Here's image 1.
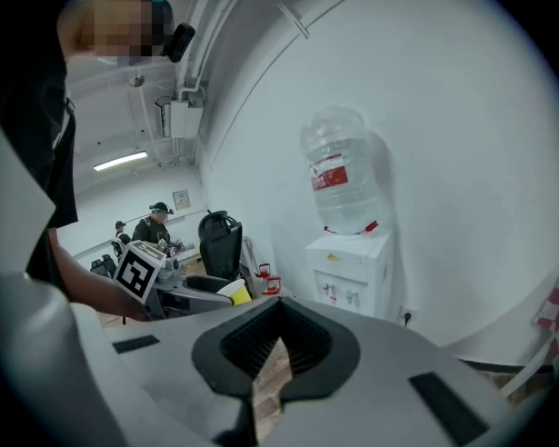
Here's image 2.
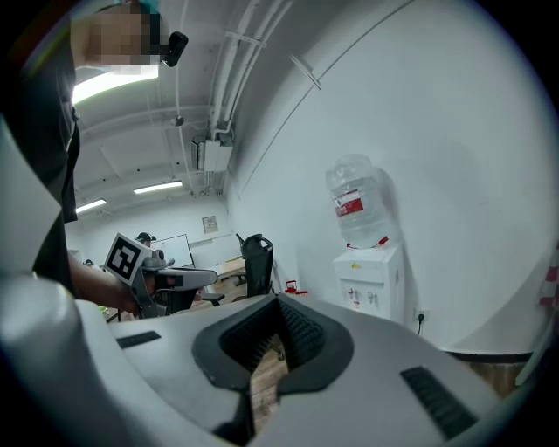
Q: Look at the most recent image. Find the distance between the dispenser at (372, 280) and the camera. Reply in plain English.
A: The z-distance from the camera to the dispenser at (372, 280) is 39.8 cm.
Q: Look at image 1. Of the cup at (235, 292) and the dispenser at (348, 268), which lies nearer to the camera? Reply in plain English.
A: Checking the cup at (235, 292) against the dispenser at (348, 268), the one with less depth is the cup.
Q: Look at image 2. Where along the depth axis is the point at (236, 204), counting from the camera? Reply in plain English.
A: Relative to the camera, the point at (236, 204) sits at a depth of 256.9 cm.
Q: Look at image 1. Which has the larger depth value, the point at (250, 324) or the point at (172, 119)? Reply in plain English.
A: Seen from the camera, of the point at (250, 324) and the point at (172, 119) the further one is the point at (172, 119).
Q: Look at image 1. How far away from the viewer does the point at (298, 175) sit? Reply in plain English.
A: Along the camera's viewing axis, the point at (298, 175) is 83.7 cm out.
